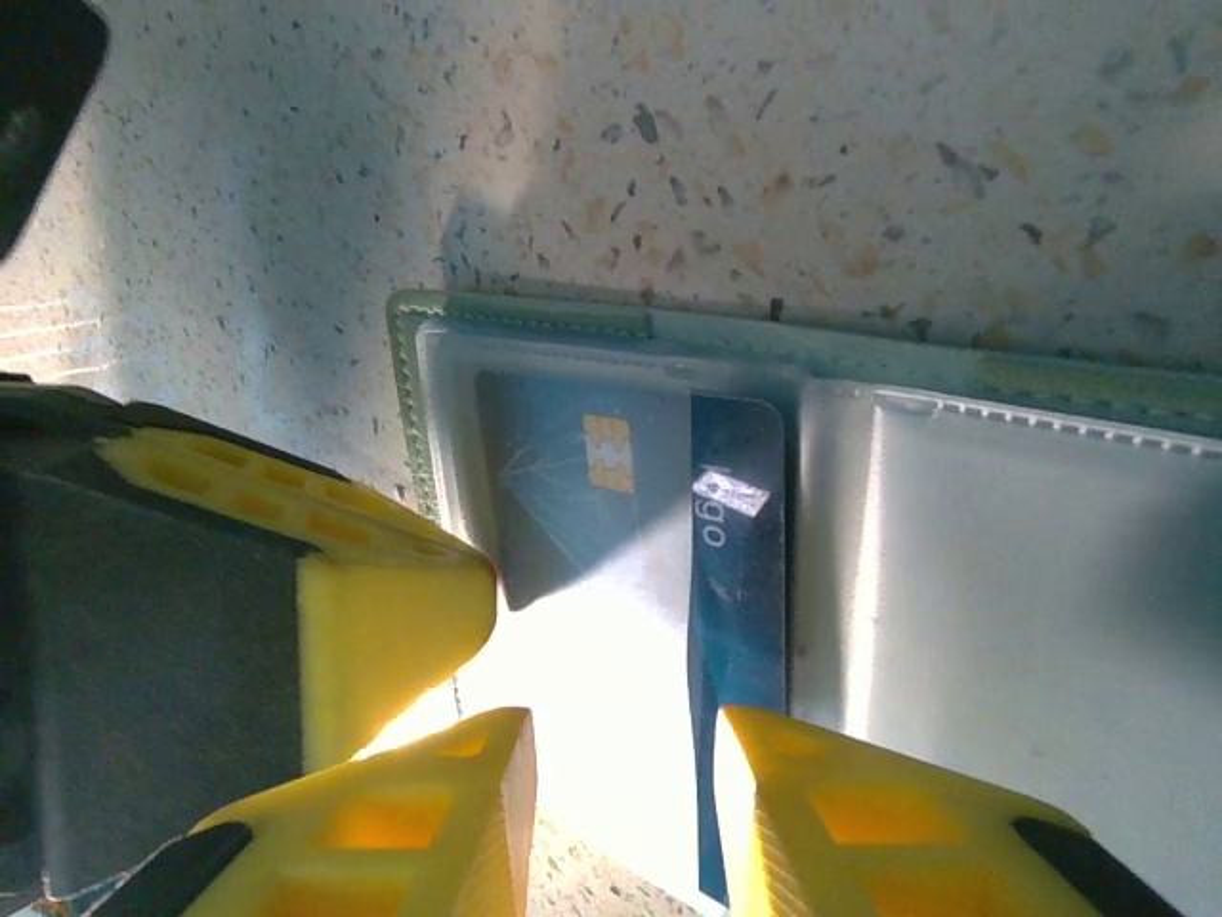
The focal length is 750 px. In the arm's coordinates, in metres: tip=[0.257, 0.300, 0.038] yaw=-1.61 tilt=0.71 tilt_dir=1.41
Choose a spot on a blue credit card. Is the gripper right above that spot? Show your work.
Blue credit card: pixel (736, 554)
Going straight down, the gripper lands at: (722, 661)
Offset right in the image ≈ 0.001 m
Offset up in the image ≈ 0.018 m
Image right, in the arm's axes = (cos(yaw), sin(yaw)) = (cos(-1.61), sin(-1.61)) = (-0.039, -0.999)
Image up, in the arm's axes = (-sin(yaw), cos(yaw)) = (0.999, -0.039)
Move = offset right × image right + offset up × image up = 0.001 × (-0.039, -0.999) + 0.018 × (0.999, -0.039) = (0.018, -0.002) m
Target = tip + move = (0.257, 0.300) + (0.018, -0.002) = (0.275, 0.298) m
Distance to move = √(0.018² + (-0.002)²) = 0.018 m
Lined up (within 0.02 m)? 0.018 < 0.02, so yes
